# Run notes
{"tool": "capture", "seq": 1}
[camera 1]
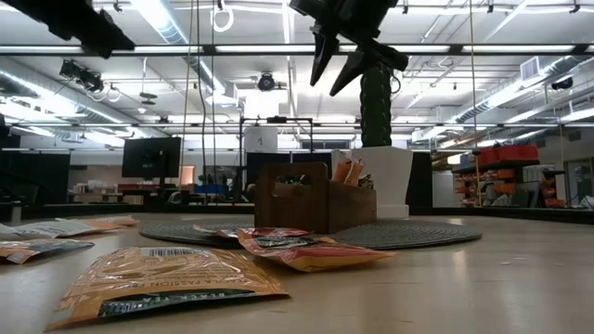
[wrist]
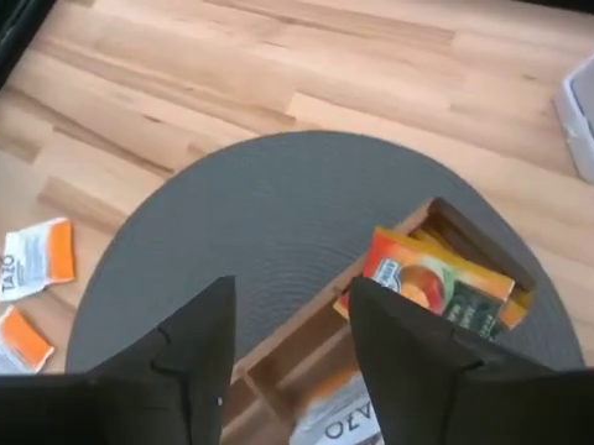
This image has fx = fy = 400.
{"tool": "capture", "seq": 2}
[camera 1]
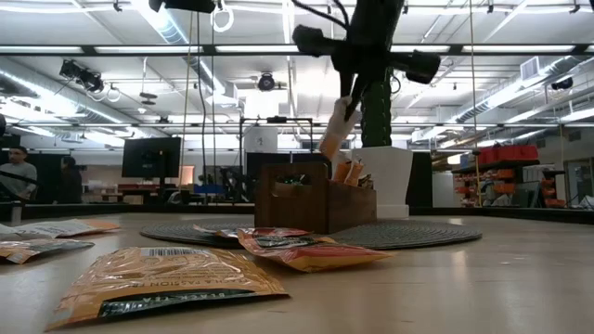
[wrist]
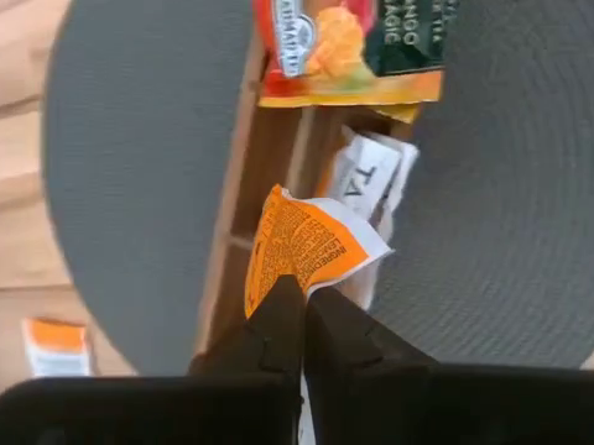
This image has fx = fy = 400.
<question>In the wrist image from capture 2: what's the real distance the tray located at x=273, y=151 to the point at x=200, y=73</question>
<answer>In the real scene, the tray located at x=273, y=151 and the point at x=200, y=73 are separated by 0.076 m, point to point.</answer>
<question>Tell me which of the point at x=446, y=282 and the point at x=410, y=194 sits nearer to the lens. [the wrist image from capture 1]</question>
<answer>Of the point at x=446, y=282 and the point at x=410, y=194, the shallower in depth is the point at x=446, y=282.</answer>
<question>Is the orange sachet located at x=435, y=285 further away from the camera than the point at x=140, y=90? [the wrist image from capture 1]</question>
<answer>No</answer>
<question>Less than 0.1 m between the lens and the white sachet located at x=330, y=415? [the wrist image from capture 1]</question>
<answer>No</answer>
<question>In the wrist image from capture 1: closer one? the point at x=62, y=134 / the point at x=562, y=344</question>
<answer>Out of the point at x=62, y=134 and the point at x=562, y=344, closest to the camera is the point at x=562, y=344.</answer>
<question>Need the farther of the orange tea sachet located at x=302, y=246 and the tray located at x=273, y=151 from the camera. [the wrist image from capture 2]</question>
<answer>As for the orange tea sachet located at x=302, y=246 and the tray located at x=273, y=151, the farther away is the tray.</answer>
